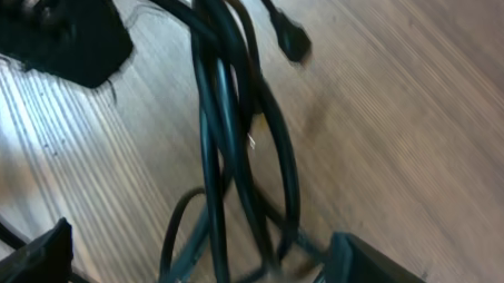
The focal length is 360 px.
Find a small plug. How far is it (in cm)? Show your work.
Pixel: (293, 39)
Opposite edges: (276, 12), (305, 61)
Size in pixels = √((305 - 276)² + (61 - 12)²) = 57 px
Actual size ≈ 5.3 cm
Depth = focal length · actual size / size in pixels = 360 · 5.3 / 57 = 33.5 cm
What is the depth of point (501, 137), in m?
0.28
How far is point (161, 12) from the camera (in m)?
0.36
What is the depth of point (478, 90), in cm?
28.4
